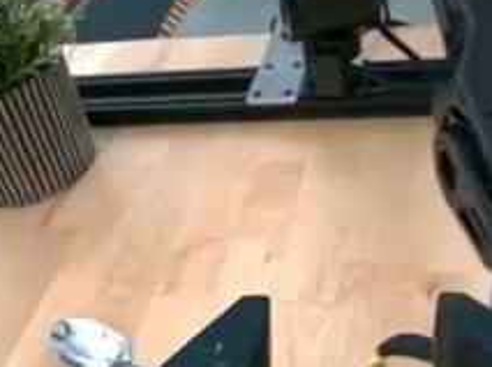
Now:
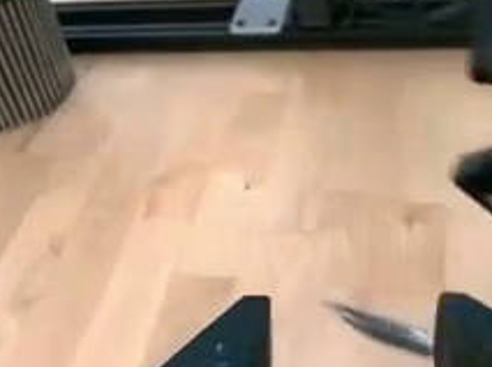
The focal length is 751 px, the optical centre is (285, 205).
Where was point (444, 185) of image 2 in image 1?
[463, 253]
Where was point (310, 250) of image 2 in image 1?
[329, 322]
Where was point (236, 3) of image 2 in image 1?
[252, 74]
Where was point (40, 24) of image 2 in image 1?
[62, 101]
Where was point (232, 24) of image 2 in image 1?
[248, 95]
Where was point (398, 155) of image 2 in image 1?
[416, 224]
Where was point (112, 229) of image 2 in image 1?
[133, 303]
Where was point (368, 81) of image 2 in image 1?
[383, 149]
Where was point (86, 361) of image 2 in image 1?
out of view
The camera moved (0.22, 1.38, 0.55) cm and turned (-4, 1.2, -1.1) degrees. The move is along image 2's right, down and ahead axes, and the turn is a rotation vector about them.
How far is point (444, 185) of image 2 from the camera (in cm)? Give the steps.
Same point in image 1: (463, 253)
Lens distortion: small
Corrected for the turn = (463, 253) rotated by (4, -1.2, 1.1) degrees = (446, 204)
Disparity in y = 204 - 185 = 19 px
Pixels from centre = 204 - 205 = -1 px
Depth = (focal length * move down - pixels from centre * move ahead) / disparity = (751 * 1.38 - (-1) * 0.55) / 19 = (1036.38 - (-0.55)) / 19 = 1036.93 / 19 = 54.6 cm
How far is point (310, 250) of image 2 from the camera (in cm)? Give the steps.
Same point in image 1: (329, 322)
Lens distortion: small
Corrected for the turn = (329, 322) rotated by (4, -1.2, 1.1) degrees = (311, 269)
Disparity in y = 269 - 250 = 19 px
Pixels from centre = 269 - 205 = 64 px
Depth = (focal length * move down - pixels from centre * move ahead) / disparity = (751 * 1.38 - 64 * 0.55) / 19 = (1036.38 - 35.2) / 19 = 1001.18 / 19 = 52.7 cm
